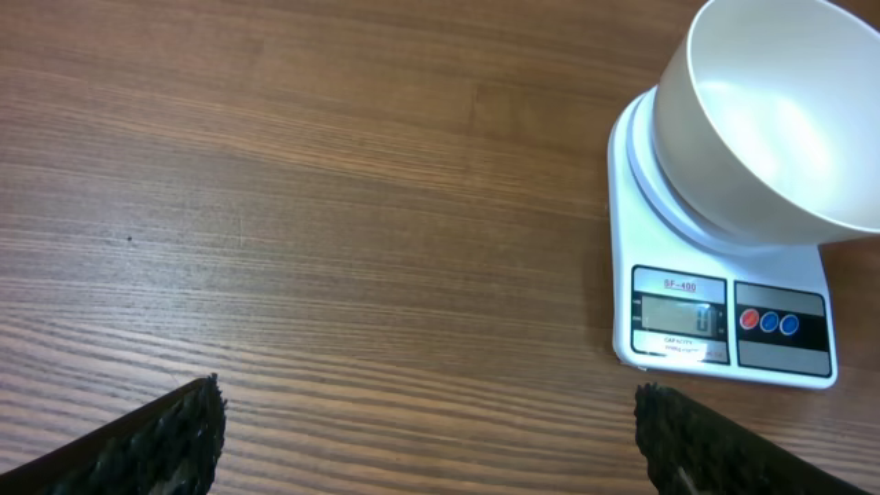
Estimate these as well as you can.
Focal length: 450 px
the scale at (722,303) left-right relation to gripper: right
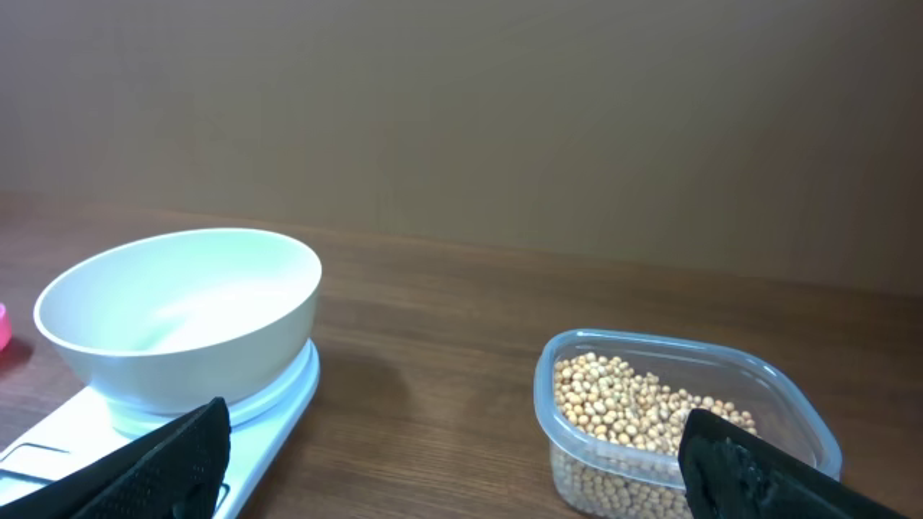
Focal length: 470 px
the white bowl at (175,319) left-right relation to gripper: left
